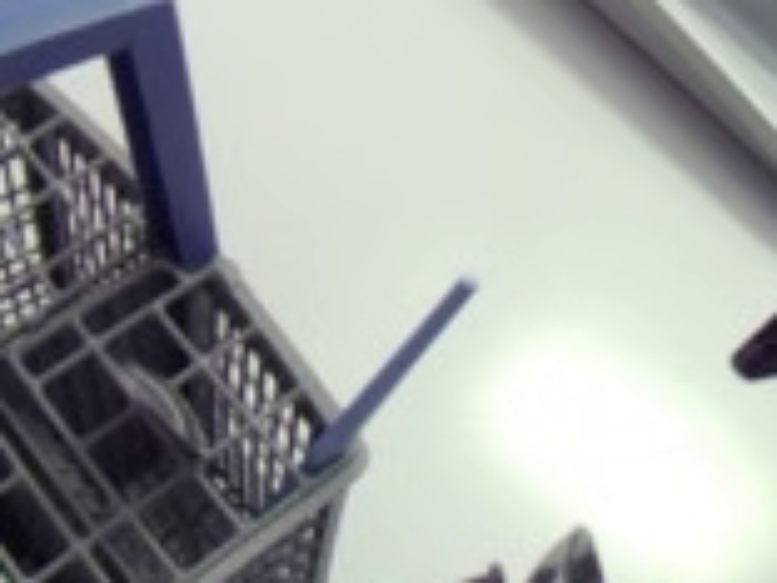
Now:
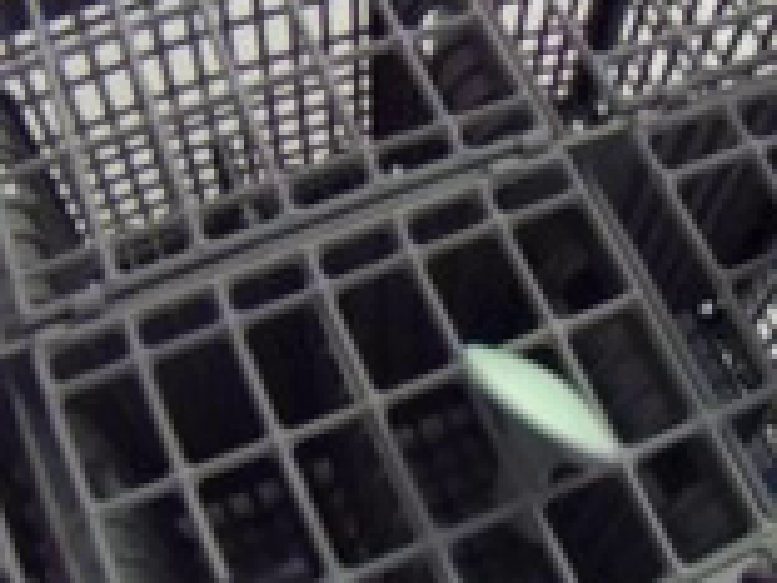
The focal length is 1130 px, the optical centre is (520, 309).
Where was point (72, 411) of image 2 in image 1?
out of view
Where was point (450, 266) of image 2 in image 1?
out of view
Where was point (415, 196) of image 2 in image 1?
out of view
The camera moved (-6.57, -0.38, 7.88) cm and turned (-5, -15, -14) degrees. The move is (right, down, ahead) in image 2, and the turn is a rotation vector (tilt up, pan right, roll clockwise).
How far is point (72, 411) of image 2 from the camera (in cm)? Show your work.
Same point in image 1: out of view, so can't triangulate
Depth: about 15.5 cm
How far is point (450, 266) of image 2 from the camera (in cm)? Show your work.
Same point in image 1: out of view, so can't triangulate
Depth: about 17.1 cm
